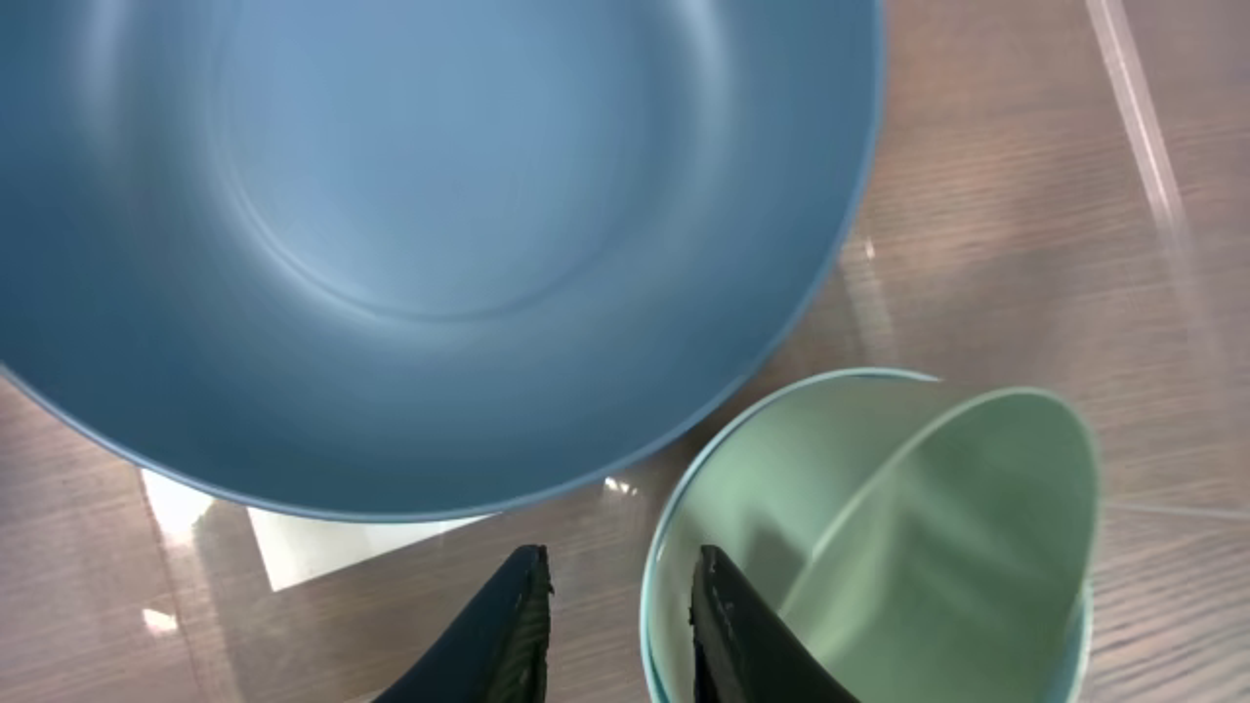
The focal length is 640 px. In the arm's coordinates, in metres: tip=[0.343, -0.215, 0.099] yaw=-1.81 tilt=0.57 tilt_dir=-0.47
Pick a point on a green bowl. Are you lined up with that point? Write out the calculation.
Green bowl: pixel (874, 442)
Going straight down, the gripper lands at: (573, 489)
Error right in the picture: about 0.053 m
Error up in the picture: about 0.019 m
Picture right, in the arm's axes = (cos(yaw), sin(yaw)) = (cos(-1.81), sin(-1.81)) = (-0.237, -0.972)
Picture up, in the arm's axes = (-sin(yaw), cos(yaw)) = (0.972, -0.237)
Move = error right * picture right + error up * picture up = 0.053 * (-0.237, -0.972) + 0.019 * (0.972, -0.237) = (0.006, -0.056) m
Goal = tip + move = (0.343, -0.215) + (0.006, -0.056) = (0.349, -0.271) m
Distance to move = sqrt(0.006^2 + (-0.056)^2) = 0.056 m
Lined up (within 0.02 m)? 0.056 >= 0.02, so no
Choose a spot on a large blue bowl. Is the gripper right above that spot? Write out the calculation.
Large blue bowl: pixel (422, 237)
Going straight down, the gripper lands at: (573, 489)
Error right in the picture: about -0.045 m
Error up in the picture: about 0.072 m
Picture right, in the arm's axes = (cos(yaw), sin(yaw)) = (cos(-1.81), sin(-1.81)) = (-0.237, -0.972)
Picture up, in the arm's axes = (-sin(yaw), cos(yaw)) = (0.972, -0.237)
Move = error right * picture right + error up * picture up = -0.045 * (-0.237, -0.972) + 0.072 * (0.972, -0.237) = (0.081, 0.027) m
Goal = tip + move = (0.343, -0.215) + (0.081, 0.027) = (0.424, -0.188) m
Distance to move = sqrt(0.081^2 + 0.027^2) = 0.085 m
Lined up (within 0.02 m)? 0.085 >= 0.02, so no
